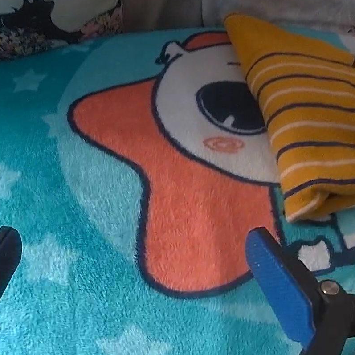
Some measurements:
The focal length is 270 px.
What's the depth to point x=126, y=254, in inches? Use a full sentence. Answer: The distance between the lens and point x=126, y=254 is 9.3 in.
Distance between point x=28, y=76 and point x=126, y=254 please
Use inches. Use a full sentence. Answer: Point x=126, y=254 lies at a distance from point x=28, y=76 of about 12.0 in.
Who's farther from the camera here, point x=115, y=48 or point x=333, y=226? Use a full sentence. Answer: Of point x=115, y=48 and point x=333, y=226, the camera is farther from point x=115, y=48.
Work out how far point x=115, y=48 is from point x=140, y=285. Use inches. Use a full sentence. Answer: In the real scene, point x=115, y=48 and point x=140, y=285 are separated by 13.2 in, point to point.
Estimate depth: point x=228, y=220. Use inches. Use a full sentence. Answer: The distance from the camera to point x=228, y=220 is 10.0 in.
